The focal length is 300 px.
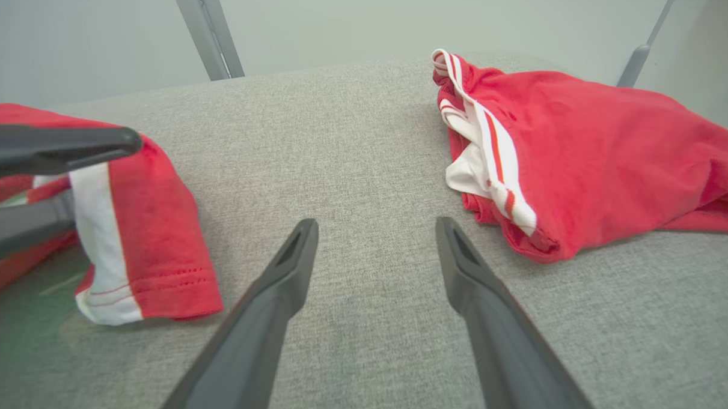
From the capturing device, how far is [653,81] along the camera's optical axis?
28.84 inches

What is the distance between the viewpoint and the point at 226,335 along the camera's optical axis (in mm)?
64

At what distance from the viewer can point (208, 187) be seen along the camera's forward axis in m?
0.190

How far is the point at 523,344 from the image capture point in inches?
2.49

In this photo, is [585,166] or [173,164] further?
[173,164]

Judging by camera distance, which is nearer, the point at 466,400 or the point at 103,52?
the point at 466,400

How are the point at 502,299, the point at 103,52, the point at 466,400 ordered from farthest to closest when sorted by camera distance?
the point at 103,52, the point at 466,400, the point at 502,299

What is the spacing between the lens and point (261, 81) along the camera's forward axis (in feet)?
0.999

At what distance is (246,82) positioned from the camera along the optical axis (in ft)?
0.999

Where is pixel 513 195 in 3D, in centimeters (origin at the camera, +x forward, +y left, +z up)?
(12.7, -6.4, 0.4)

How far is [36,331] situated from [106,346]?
0.132ft

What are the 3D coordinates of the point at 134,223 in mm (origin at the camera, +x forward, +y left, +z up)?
(127, 100, -8)

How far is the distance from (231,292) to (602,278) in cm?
18.1

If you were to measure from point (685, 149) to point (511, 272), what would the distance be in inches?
5.26

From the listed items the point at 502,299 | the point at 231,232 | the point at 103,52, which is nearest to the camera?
the point at 502,299

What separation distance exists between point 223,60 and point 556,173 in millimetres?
664

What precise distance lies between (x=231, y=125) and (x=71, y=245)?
13.3cm

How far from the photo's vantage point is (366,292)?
0.140 meters

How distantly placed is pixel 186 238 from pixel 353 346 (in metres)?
0.089

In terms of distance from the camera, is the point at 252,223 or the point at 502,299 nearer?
the point at 502,299

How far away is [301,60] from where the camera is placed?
2.037 ft

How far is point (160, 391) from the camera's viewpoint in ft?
0.382

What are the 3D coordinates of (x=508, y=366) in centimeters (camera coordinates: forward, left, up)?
(6.1, -3.0, -3.4)
